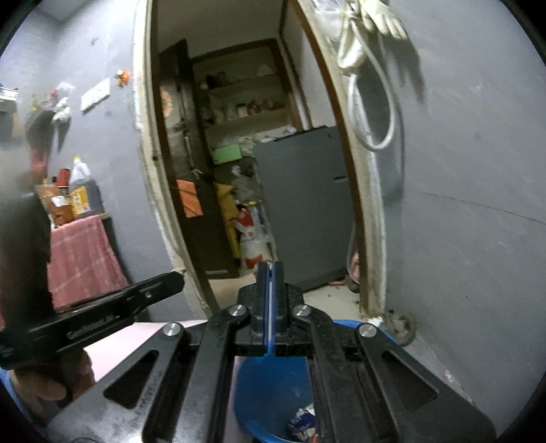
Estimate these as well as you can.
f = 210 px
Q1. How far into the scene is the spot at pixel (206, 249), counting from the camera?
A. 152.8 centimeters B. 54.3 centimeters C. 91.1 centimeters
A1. A

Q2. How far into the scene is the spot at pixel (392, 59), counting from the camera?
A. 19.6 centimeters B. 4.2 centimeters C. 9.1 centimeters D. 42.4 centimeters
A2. D

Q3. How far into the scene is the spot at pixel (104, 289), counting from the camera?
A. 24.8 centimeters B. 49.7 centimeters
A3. B

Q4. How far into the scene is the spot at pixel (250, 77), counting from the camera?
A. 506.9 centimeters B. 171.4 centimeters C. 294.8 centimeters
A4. B

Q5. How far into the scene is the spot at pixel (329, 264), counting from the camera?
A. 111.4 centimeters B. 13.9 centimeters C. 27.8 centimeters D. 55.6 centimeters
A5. A

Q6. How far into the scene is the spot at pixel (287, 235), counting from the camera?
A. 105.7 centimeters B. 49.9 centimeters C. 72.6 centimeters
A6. A

